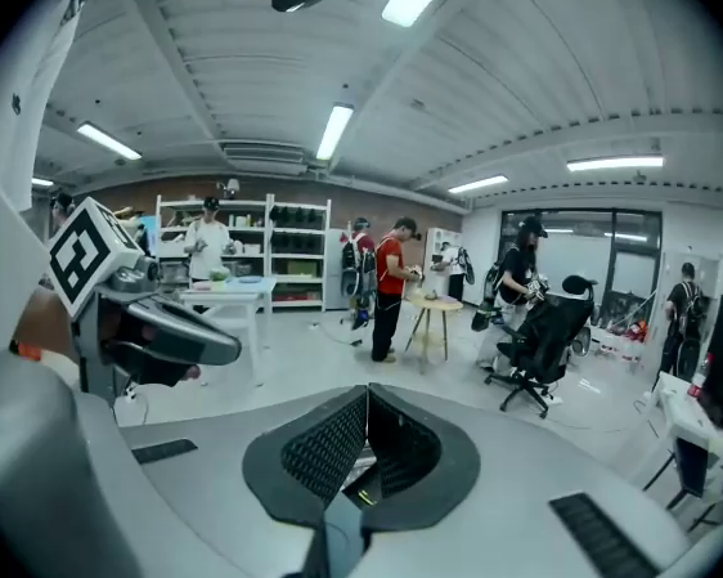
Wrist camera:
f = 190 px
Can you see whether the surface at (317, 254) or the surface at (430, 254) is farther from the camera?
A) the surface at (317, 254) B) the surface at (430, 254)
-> B)
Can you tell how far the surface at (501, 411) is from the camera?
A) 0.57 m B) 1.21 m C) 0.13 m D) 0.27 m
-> B)
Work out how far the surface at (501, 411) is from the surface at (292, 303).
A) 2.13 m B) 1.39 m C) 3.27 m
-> C)
